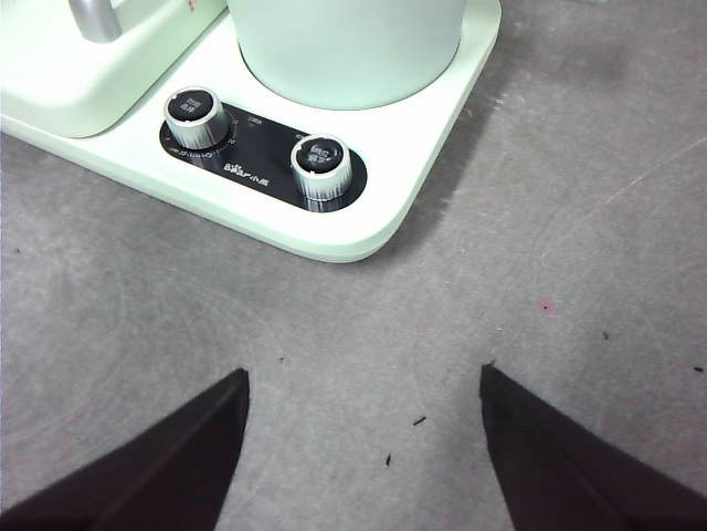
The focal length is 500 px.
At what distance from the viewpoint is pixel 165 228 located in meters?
0.34

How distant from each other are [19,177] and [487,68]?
0.37 m

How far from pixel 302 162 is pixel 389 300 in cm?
10.3

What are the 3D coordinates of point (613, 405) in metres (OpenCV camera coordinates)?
(0.142, 0.080, 0.283)

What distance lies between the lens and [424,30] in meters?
0.29

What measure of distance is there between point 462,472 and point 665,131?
29.7 cm

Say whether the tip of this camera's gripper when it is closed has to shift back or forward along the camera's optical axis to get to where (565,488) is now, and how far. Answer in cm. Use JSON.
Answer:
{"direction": "back", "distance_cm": 4.3}

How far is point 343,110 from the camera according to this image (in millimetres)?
318

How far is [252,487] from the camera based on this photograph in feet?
0.87

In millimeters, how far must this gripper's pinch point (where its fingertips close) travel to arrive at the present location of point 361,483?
167

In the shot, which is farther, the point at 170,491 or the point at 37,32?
the point at 37,32

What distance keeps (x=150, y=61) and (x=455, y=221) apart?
0.731ft

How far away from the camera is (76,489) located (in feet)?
0.24

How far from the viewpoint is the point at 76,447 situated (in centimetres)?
27.6

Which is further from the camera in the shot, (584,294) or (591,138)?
(591,138)

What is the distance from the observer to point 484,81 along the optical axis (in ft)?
1.34

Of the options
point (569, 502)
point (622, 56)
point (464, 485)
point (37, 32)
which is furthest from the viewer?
point (622, 56)

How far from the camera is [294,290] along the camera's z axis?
0.32 meters

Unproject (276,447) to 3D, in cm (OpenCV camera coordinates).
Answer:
(-4.7, 10.1, 27.5)

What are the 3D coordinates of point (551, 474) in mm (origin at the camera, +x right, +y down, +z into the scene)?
(32, 35, 84)

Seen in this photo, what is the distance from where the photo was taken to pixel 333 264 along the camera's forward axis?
1.078 feet

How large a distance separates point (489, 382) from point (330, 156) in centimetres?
19.1

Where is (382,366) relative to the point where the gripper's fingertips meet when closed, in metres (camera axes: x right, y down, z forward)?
(0.011, 0.032, 0.173)

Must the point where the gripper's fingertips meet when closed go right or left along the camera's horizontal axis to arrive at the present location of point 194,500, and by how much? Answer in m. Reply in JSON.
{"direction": "left", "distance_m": 0.032}

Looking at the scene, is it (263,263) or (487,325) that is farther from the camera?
(263,263)

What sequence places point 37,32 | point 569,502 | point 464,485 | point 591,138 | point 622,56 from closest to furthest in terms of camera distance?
point 569,502, point 464,485, point 37,32, point 591,138, point 622,56

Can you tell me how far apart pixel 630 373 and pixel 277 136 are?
9.91 inches
